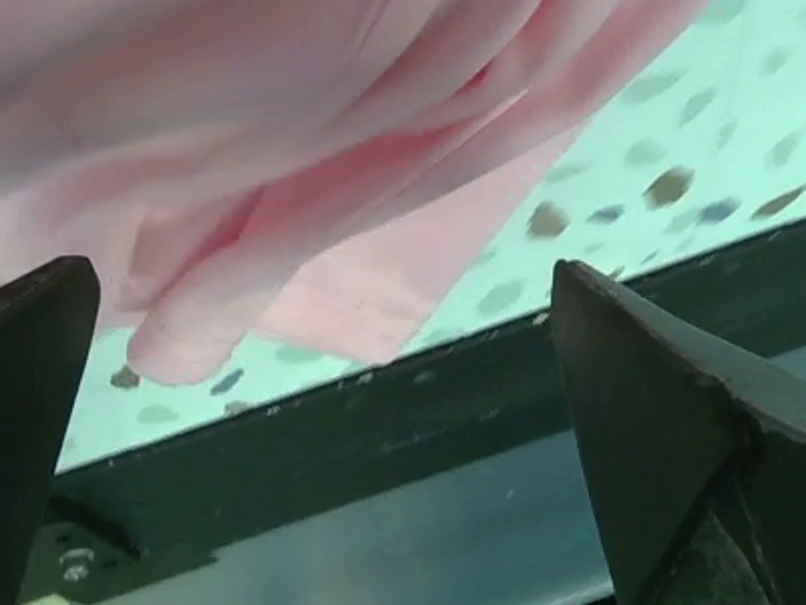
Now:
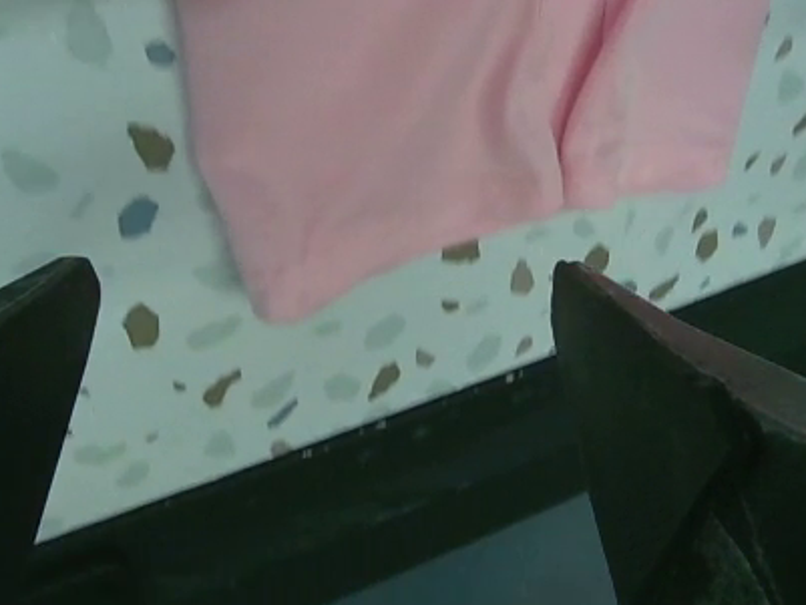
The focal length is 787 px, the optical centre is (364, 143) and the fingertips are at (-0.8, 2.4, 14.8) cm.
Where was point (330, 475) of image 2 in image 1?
[311, 422]
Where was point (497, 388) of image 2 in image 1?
[523, 329]
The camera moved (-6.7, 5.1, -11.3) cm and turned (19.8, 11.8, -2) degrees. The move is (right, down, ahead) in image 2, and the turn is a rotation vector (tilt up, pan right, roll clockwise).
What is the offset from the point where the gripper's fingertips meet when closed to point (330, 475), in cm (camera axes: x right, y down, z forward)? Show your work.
Same point in image 1: (311, 422)
Lens distortion: small
With the camera's turn undone = (311, 422) rotated by (-19.8, -11.8, 2) degrees = (92, 805)
Shift in y = 805 - 475 = 330 px
Pixels from centre = 805 - 143 = 662 px
Depth = (focal length * move down - pixels from centre * move ahead) / shift = (787 * 5.1 - 662 * (-11.3)) / 330 = (4013.7 - (-7480.6)) / 330 = 11494.3 / 330 = 34.8 cm
Right of the camera = (x - centre x) * depth / focal length = (330 - 364) * 34.8 / 787 = -1.5 cm
Down from the camera = (y - centre y) * depth / focal length = (475 - 143) * 34.8 / 787 = 14.7 cm
Offset = (right, down, depth) - fingertips = (-1.5, 14.7, 34.8) - (-0.8, 2.4, 14.8) = (-0.7, 12.3, 20.0) cm
Would the fingertips close on that exact spot? no
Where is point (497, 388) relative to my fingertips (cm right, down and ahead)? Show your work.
Same point in image 1: (523, 329)
Lens distortion: small
With the camera's turn undone = (523, 329) rotated by (-19.8, -11.8, 2) degrees = (356, 652)
Shift in y = 652 - 388 = 264 px
Pixels from centre = 652 - 143 = 509 px
Depth = (focal length * move down - pixels from centre * move ahead) / shift = (787 * 5.1 - 509 * (-11.3)) / 264 = (4013.7 - (-5751.7)) / 264 = 9765.4 / 264 = 37.0 cm
Right of the camera = (x - centre x) * depth / focal length = (497 - 364) * 37.0 / 787 = 6.3 cm
Down from the camera = (y - centre y) * depth / focal length = (388 - 143) * 37.0 / 787 = 11.5 cm
Offset = (right, down, depth) - fingertips = (6.3, 11.5, 37.0) - (-0.8, 2.4, 14.8) = (7.1, 9.1, 22.2) cm
Would the fingertips close on that exact spot? no
